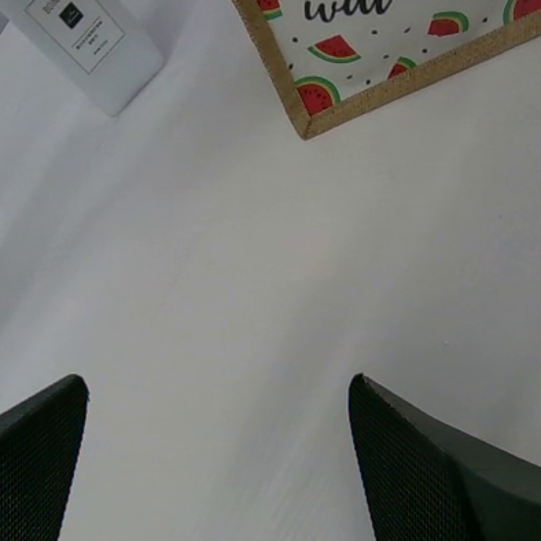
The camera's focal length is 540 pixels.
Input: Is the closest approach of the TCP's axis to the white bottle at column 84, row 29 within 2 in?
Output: Nope.
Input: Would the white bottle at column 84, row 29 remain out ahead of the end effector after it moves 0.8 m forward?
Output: Nope.
